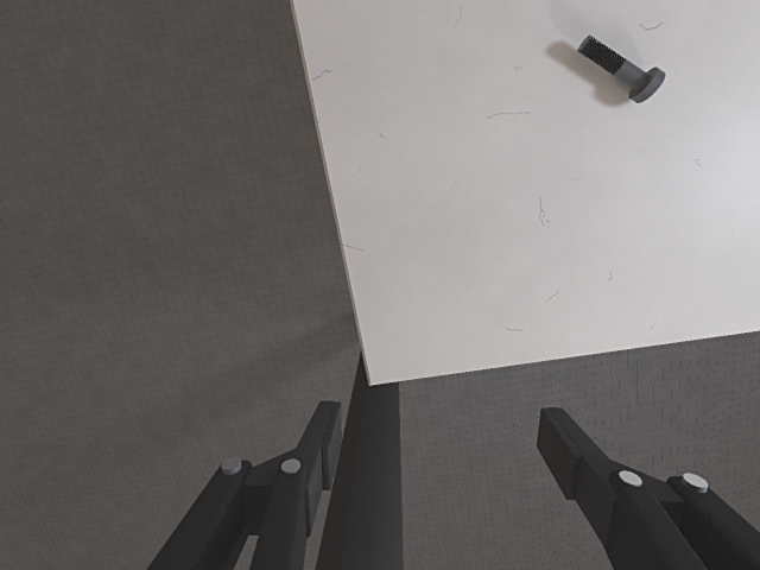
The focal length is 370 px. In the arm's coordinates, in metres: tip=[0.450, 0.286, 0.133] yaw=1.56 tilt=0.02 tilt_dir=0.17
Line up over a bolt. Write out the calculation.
Bolt: pixel (624, 69)
Spot straight below the gripper: (419, 323)
Gap right in the picture ≈ 0.091 m
Gap up in the picture ≈ 0.134 m
Picture right, in the arm's axes = (cos(yaw), sin(yaw)) = (cos(1.56), sin(1.56)) = (0.011, 1.000)
Picture up, in the arm's axes = (-sin(yaw), cos(yaw)) = (-1.000, 0.011)
Move = gap right × picture right + gap up × picture up = 0.091 × (0.011, 1.000) + 0.134 × (-1.000, 0.011) = (-0.133, 0.092) m
Goal = tip + move = (0.450, 0.286) + (-0.133, 0.092) = (0.317, 0.378) m
Length of the move = √((-0.133)² + 0.092²) = 0.162 m
Already lined up (within 0.02 m)? 0.162 ≥ 0.02, so no
